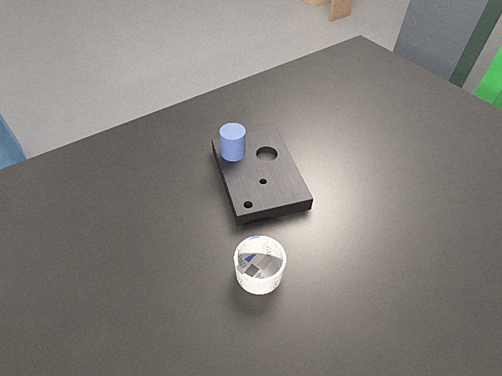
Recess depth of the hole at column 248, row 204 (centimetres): 1.1 cm
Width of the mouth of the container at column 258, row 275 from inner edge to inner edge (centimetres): 4.9 cm
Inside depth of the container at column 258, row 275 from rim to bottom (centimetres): 3.2 cm
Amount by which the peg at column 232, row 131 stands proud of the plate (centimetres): 4.0 cm
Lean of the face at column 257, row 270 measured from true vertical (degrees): 90 degrees
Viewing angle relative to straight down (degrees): 41 degrees
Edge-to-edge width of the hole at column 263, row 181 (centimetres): 1.0 cm
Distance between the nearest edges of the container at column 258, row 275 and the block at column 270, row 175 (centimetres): 4.1 cm
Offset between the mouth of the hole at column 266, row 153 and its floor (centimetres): 1.1 cm
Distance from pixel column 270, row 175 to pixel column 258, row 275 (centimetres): 13.8 cm
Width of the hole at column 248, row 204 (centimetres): 1.2 cm
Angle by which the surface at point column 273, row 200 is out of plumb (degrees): 90 degrees
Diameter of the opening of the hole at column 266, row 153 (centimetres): 3.1 cm
